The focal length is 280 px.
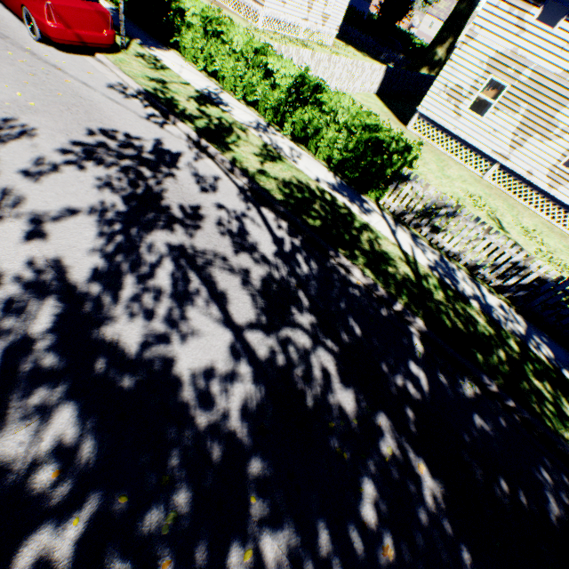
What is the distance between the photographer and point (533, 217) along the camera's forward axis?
550 inches

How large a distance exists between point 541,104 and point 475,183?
3.90m

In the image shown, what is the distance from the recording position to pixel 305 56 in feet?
40.3

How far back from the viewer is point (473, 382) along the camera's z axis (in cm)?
532

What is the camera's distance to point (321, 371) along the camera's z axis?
4.43 metres

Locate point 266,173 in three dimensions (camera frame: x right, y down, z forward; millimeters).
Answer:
(-478, -2906, 7469)

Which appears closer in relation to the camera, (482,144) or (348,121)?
(348,121)

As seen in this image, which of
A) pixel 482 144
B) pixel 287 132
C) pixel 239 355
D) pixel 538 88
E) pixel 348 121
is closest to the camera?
pixel 239 355

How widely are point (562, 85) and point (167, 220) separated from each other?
17.2 metres

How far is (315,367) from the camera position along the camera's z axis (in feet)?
14.5

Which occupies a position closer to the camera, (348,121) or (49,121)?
(49,121)

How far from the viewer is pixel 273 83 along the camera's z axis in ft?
29.7

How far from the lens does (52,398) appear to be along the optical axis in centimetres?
307

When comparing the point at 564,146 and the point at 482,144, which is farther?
the point at 482,144

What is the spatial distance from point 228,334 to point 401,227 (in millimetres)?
6273

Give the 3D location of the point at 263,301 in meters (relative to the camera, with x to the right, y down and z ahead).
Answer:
(-0.36, 0.30, 4.90)

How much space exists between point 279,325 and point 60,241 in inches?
141

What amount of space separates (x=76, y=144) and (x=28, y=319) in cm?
417

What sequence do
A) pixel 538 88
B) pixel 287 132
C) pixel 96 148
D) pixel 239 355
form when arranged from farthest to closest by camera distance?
pixel 538 88 > pixel 287 132 > pixel 96 148 > pixel 239 355

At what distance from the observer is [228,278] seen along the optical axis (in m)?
4.95

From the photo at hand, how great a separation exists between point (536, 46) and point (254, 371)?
17.8 m

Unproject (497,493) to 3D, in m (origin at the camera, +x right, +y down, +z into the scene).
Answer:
(3.12, 3.06, 4.16)

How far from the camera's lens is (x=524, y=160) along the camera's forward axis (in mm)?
13812
